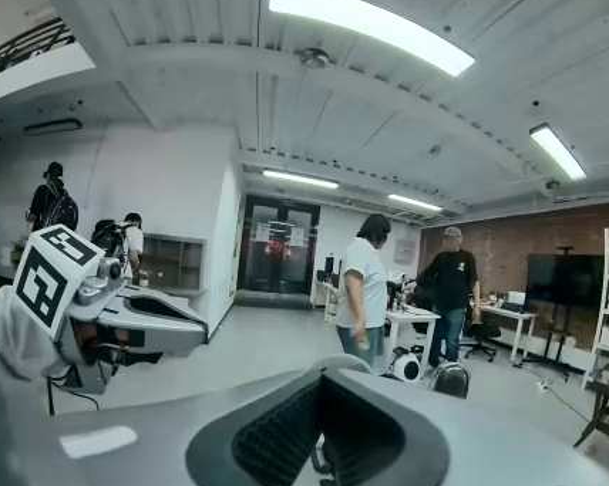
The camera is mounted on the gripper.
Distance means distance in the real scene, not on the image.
point (502, 255) → point (490, 387) length:
2.75 m.
closer: point (308, 344) or point (288, 118):
Point (288, 118).
point (502, 255) vs point (195, 91) farther:
Point (502, 255).
measured depth of point (490, 387):
1.55 m.
point (465, 203)-point (143, 273) closer to camera:
Point (143, 273).
distance from point (288, 118) to point (195, 91):
1.09 m.
